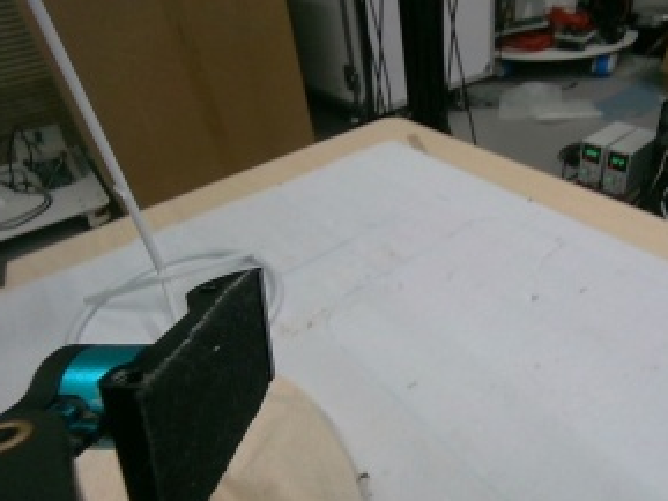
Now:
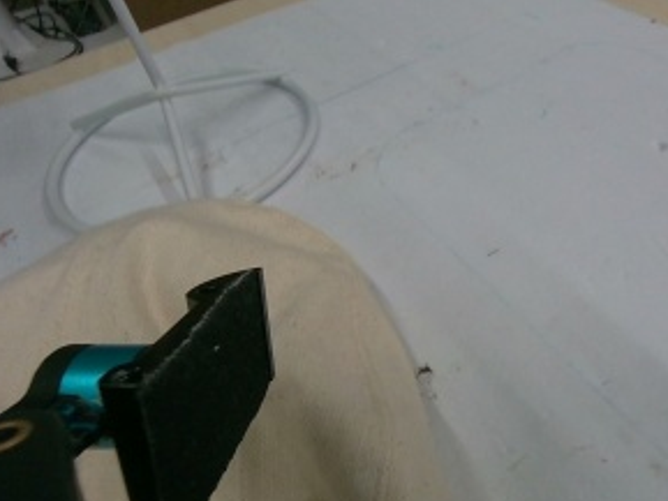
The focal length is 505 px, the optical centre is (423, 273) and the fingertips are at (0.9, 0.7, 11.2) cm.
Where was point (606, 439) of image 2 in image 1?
out of view
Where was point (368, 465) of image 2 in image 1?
out of view
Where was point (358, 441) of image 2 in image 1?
out of view
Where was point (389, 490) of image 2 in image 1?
out of view
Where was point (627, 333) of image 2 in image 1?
[505, 436]
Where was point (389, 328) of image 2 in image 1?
[337, 447]
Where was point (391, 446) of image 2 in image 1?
out of view
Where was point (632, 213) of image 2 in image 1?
[510, 349]
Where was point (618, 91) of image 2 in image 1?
[503, 256]
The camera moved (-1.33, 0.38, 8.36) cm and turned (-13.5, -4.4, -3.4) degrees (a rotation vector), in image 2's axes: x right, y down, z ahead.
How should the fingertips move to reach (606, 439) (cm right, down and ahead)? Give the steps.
In image 1: out of view, so can't triangulate
Estimated depth ≈ 14.9 cm
Right of the camera = (x - centre x) × depth / focal length = (606 - 423) × 14.9 / 505 = 5.4 cm
Down from the camera = (y - centre y) × depth / focal length = (439 - 273) × 14.9 / 505 = 4.9 cm
From the fingertips = (right, down, depth) - fingertips = (5.4, 4.9, 14.9) - (0.9, 0.7, 11.2) = (4.5, 4.2, 3.7) cm
Is that point where the fingertips would close? no
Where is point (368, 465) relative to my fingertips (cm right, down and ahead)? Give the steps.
In image 1: out of view, so can't triangulate
Estimated depth ≈ 13.9 cm
Right of the camera = (x - centre x) × depth / focal length = (368 - 423) × 13.9 / 505 = -1.5 cm
Down from the camera = (y - centre y) × depth / focal length = (465 - 273) × 13.9 / 505 = 5.3 cm
From the fingertips = (right, down, depth) - fingertips = (-1.5, 5.3, 13.9) - (0.9, 0.7, 11.2) = (-2.4, 4.6, 2.7) cm
Is that point where the fingertips would close? no
